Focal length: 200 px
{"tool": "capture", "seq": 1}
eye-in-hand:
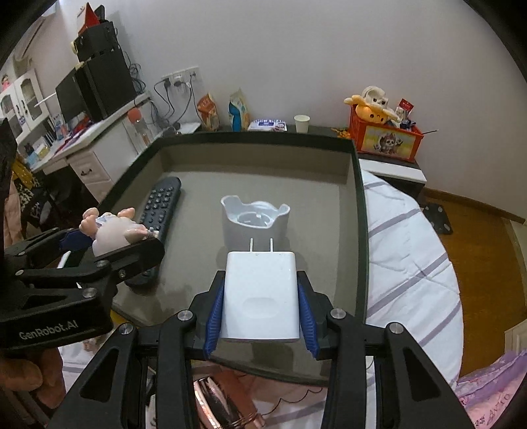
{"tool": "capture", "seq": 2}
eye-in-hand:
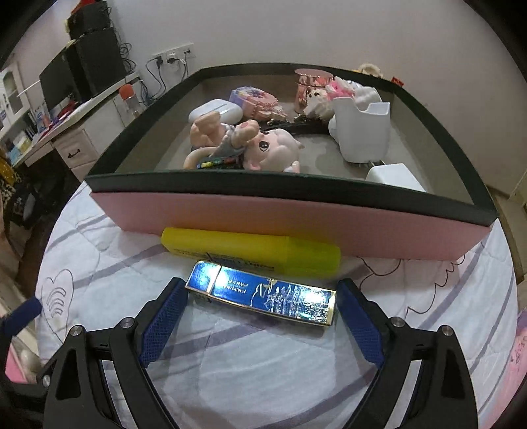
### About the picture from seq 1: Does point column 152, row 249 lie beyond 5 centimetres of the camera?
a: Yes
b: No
a

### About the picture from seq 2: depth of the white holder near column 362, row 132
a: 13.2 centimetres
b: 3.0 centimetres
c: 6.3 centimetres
a

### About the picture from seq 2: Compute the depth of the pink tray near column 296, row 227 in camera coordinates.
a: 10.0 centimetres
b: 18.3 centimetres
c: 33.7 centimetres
a

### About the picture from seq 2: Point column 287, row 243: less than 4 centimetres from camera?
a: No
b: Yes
a

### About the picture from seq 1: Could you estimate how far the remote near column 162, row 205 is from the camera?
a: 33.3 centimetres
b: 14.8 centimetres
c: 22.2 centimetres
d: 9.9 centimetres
c

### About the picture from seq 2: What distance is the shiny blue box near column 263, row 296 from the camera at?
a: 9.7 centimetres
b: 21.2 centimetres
a

